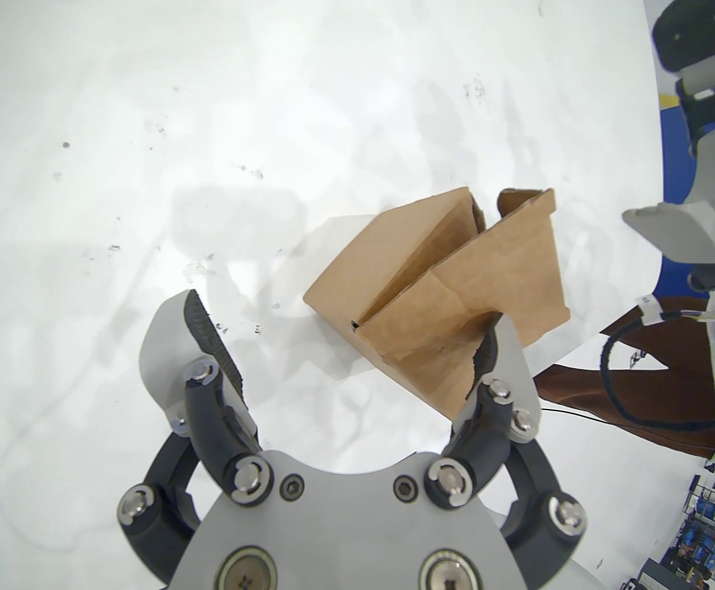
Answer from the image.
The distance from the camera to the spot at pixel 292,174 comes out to 16.0 centimetres.
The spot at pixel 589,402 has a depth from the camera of 75.0 centimetres.
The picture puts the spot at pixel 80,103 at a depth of 11.5 centimetres.
